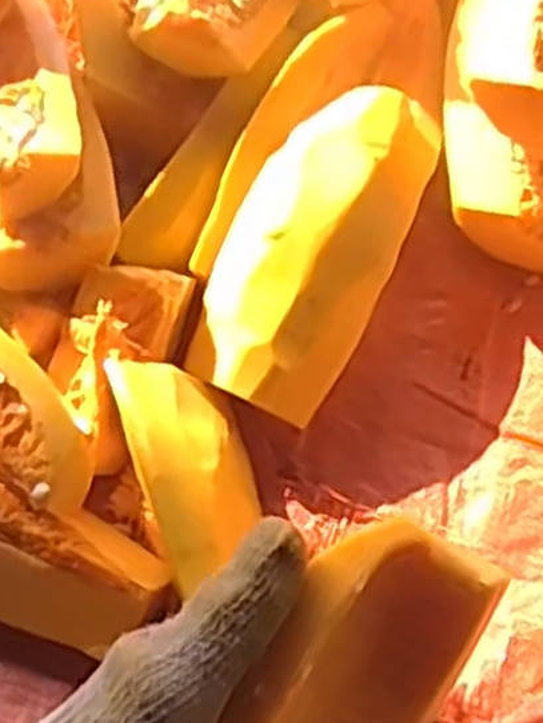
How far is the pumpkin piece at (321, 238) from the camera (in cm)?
45.6
